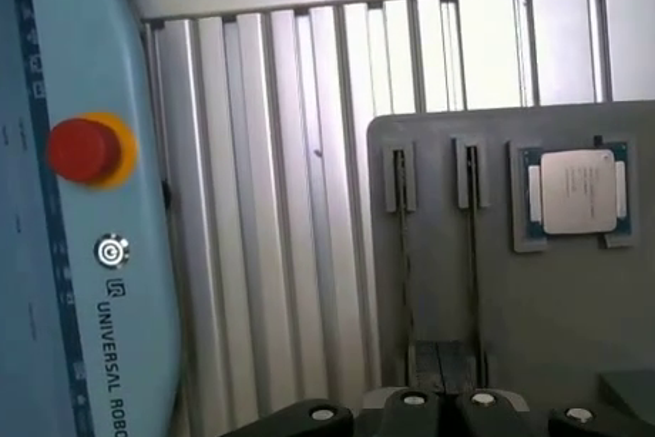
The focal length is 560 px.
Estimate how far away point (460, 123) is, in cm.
29.7
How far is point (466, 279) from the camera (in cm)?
29.9
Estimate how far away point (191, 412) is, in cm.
31.5
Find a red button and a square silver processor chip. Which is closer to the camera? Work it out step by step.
Red button: at (84, 148), depth ≈ 24.8 cm
Square silver processor chip: at (578, 181), depth ≈ 28.3 cm
Comparison: 24.8 < 28.3
Answer: red button
